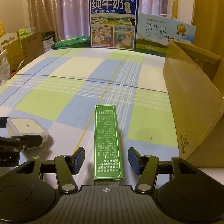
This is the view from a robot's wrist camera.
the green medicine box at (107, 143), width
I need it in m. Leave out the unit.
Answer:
0.028
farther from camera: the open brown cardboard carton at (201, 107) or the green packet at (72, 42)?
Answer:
green packet
